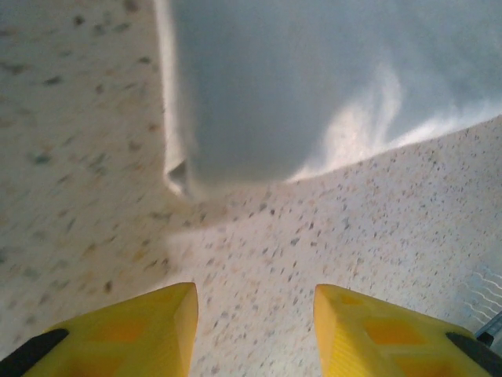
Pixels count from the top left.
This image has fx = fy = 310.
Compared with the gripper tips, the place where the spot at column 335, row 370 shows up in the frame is lower.
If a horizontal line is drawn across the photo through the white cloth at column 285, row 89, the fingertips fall below it.
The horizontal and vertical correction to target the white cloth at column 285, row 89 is 0.9 cm right and 5.6 cm up.
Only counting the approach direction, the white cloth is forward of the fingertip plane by 3.4 cm.
